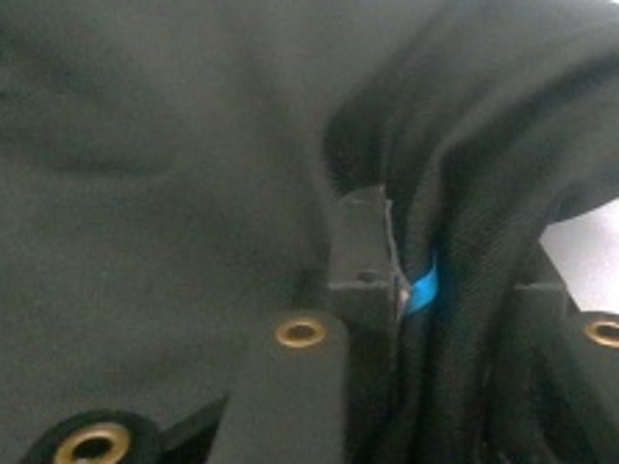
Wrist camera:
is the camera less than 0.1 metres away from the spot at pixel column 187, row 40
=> no
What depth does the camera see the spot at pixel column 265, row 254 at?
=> 0.123 metres
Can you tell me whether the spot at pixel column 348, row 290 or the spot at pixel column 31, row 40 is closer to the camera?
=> the spot at pixel column 348, row 290
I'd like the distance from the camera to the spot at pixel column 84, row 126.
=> 0.154 metres
